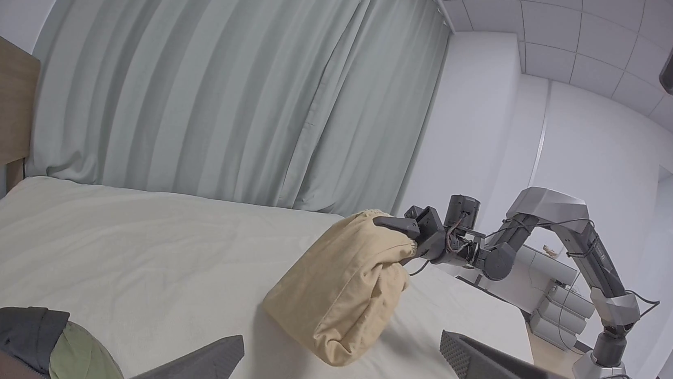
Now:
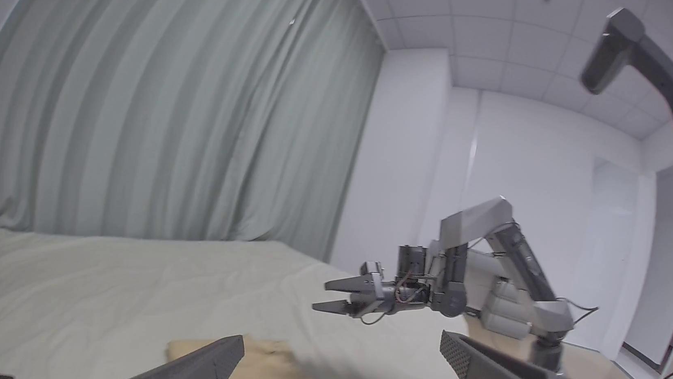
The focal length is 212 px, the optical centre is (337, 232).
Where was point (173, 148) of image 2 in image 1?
[248, 114]
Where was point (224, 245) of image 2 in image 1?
[290, 212]
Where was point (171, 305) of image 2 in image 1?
[249, 258]
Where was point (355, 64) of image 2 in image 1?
[423, 44]
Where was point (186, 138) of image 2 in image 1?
[261, 106]
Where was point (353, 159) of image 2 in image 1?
[418, 141]
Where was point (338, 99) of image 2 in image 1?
[407, 78]
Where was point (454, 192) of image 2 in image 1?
[519, 185]
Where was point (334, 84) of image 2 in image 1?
[403, 63]
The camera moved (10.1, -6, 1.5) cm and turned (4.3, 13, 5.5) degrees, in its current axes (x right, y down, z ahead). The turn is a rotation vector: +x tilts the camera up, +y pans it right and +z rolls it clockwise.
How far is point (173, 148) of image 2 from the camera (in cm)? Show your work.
Same point in image 1: (248, 114)
Lens distortion: too large to triangulate
Depth ≈ 85.1 cm
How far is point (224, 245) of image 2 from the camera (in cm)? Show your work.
Same point in image 1: (290, 212)
Lens distortion: too large to triangulate
Depth ≈ 118.0 cm
